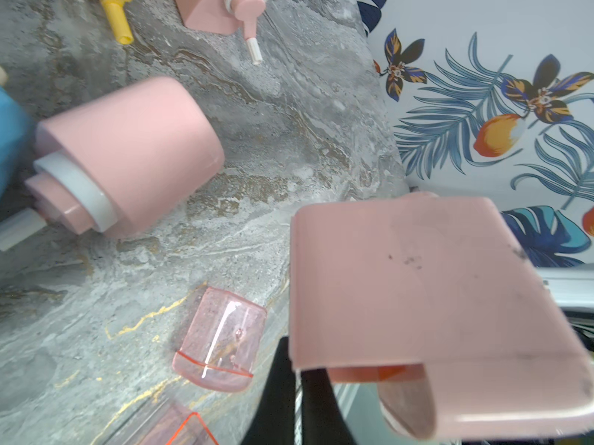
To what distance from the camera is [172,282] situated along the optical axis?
0.615 feet

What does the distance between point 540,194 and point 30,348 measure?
0.732 meters

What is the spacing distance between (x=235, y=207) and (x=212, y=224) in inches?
1.12

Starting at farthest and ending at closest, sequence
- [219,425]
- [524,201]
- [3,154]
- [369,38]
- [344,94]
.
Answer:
[369,38] → [524,201] → [344,94] → [219,425] → [3,154]

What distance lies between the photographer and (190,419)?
0.190 meters

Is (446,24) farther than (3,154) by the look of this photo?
Yes

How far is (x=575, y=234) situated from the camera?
1.593 ft

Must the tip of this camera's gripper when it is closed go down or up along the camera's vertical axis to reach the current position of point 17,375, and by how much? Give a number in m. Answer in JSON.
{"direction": "down", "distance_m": 0.026}

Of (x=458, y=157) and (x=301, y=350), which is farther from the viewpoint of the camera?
(x=458, y=157)

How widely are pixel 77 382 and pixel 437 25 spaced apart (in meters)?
0.693

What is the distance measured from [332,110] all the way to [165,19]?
23.8 cm

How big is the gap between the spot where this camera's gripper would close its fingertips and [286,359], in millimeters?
15

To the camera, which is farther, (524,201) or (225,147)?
(524,201)

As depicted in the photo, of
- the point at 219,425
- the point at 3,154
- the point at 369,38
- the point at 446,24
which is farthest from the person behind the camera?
the point at 369,38

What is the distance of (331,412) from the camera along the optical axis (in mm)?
63

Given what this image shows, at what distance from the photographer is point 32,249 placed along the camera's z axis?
13.7 centimetres

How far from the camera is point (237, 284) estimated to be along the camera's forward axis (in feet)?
0.743

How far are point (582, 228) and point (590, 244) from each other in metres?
0.033

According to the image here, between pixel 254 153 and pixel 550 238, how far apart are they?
63.3cm

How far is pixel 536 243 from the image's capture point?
0.531 meters

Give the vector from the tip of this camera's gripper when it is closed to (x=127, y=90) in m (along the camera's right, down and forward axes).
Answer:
(-0.076, -0.100, 0.010)

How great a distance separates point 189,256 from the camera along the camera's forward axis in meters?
0.197

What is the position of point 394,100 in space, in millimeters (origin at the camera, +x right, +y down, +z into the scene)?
(231, -273, 581)

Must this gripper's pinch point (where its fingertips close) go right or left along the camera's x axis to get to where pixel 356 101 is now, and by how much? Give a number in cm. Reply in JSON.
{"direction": "right", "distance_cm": 10.4}

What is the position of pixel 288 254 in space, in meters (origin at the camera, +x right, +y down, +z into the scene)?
(-0.009, 0.033, 0.277)

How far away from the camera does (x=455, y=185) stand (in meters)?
0.577

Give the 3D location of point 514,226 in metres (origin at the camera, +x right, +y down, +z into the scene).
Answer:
(0.476, 0.006, 0.541)
